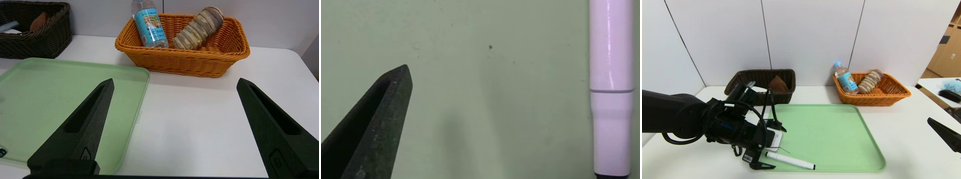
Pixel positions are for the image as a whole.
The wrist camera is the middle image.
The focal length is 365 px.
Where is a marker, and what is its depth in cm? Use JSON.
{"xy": [610, 56], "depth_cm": 13.0}
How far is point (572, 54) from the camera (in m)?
0.148
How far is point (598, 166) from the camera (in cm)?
14.5
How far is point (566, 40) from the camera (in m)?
0.148
